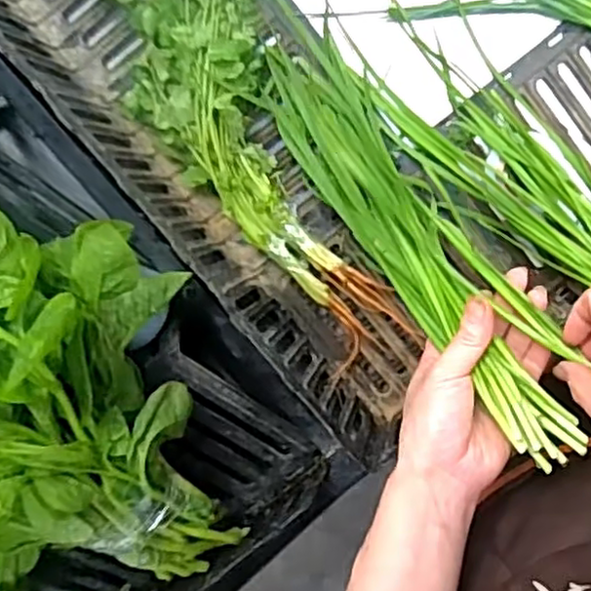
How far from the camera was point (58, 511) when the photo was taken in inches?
19.09

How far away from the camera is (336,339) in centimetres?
61.9

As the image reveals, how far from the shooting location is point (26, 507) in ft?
1.651

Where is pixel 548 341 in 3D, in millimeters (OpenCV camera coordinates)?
(160, 29, 405)

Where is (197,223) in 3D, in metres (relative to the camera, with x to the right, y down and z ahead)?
(-0.072, -0.059, 0.605)

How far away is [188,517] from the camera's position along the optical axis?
0.566 metres

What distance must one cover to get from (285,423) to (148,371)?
121 millimetres

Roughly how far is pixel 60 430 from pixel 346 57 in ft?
1.170

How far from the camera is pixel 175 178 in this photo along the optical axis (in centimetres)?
62.4

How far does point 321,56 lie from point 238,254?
7.14 inches

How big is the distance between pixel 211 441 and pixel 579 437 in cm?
32.4

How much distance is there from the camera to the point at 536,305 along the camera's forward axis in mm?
413

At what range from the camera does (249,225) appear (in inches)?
23.21

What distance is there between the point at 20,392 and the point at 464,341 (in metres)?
0.279

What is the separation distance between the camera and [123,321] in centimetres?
55.0

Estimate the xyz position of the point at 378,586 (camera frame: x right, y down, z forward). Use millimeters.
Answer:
(50, 165, 386)

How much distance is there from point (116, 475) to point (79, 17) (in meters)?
0.370

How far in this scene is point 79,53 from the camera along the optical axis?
624 millimetres
